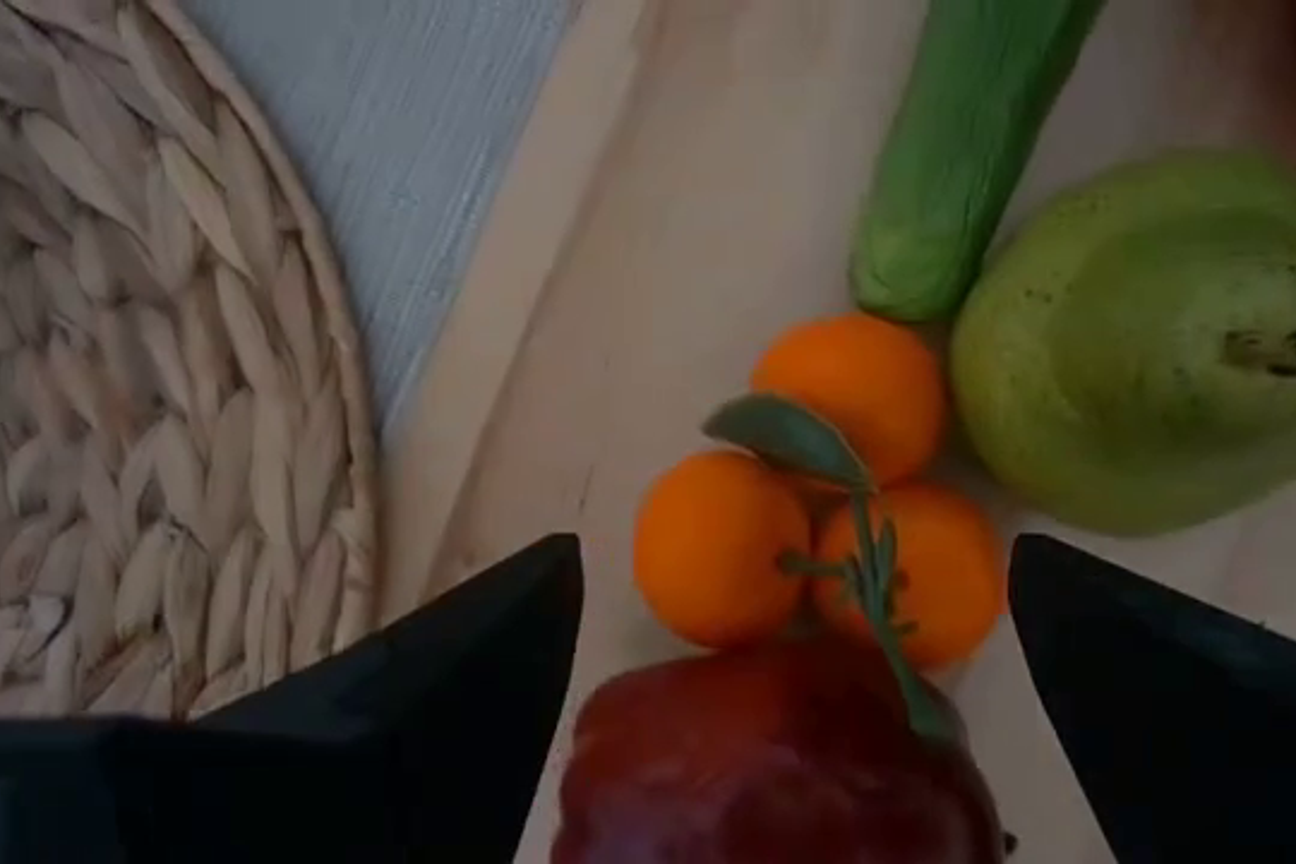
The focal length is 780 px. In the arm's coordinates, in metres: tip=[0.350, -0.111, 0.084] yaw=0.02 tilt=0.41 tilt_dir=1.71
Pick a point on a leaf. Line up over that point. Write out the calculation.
Leaf: at (793, 438)
Where the gripper would land: (797, 542)
Gap right in the image ≈ -0.002 m
Gap up in the image ≈ 0.023 m
Image right, in the arm's axes = (cos(yaw), sin(yaw)) = (cos(0.02), sin(0.02)) = (1.000, 0.020)
Image up, in the arm's axes = (-sin(yaw), cos(yaw)) = (-0.020, 1.000)
Move = gap right × image right + gap up × image up = -0.002 × (1.000, 0.020) + 0.023 × (-0.020, 1.000) = (-0.002, 0.023) m
New position = tip + move = (0.350, -0.111) + (-0.002, 0.023) = (0.348, -0.088) m
Length of the move = √((-0.002)² + 0.023²) = 0.023 m
Lined up before moving (within 0.02 m)? 0.023 ≥ 0.02, so no
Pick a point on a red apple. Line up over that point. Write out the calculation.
Red apple: at (776, 757)
Where the gripper would land: (797, 542)
Gap right in the image ≈ -0.005 m
Gap up in the image ≈ -0.037 m
Image right, in the arm's axes = (cos(yaw), sin(yaw)) = (cos(0.02), sin(0.02)) = (1.000, 0.020)
Image up, in the arm's axes = (-sin(yaw), cos(yaw)) = (-0.020, 1.000)
Move = gap right × image right + gap up × image up = -0.005 × (1.000, 0.020) + (-0.037) × (-0.020, 1.000) = (-0.004, -0.037) m
New position = tip + move = (0.350, -0.111) + (-0.004, -0.037) = (0.346, -0.148) m
Length of the move = √((-0.004)² + (-0.037)²) = 0.037 m
Lined up before moving (within 0.02 m)? 0.037 ≥ 0.02, so no
